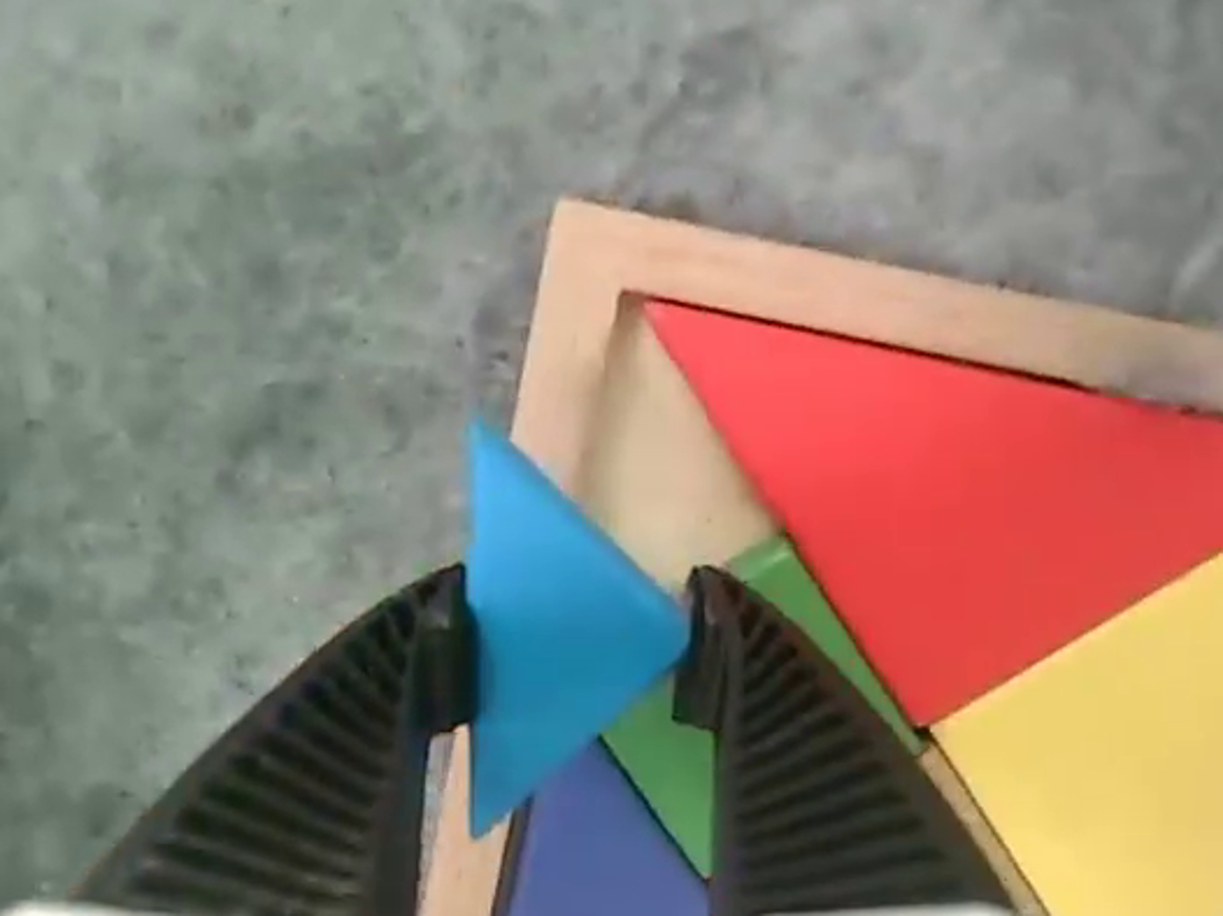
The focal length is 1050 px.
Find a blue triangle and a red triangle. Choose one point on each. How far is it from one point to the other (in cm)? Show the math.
Blue triangle: pixel (577, 631), depth ≈ 11.5 cm
Red triangle: pixel (975, 510), depth ≈ 13.5 cm
Gap in the image plane ≈ 5.2 cm
Depth gap = 13.5 − 11.5 = 2.0 cm
Straight-line distance = √(gap in the image plane² + depth gap²) = √(5.2² + 2.0²) = 5.6 cm
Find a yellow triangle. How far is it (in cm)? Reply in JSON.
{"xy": [1119, 766], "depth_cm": 14.1}
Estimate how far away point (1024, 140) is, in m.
0.138
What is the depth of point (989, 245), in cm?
14.0
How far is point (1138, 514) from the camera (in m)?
0.135
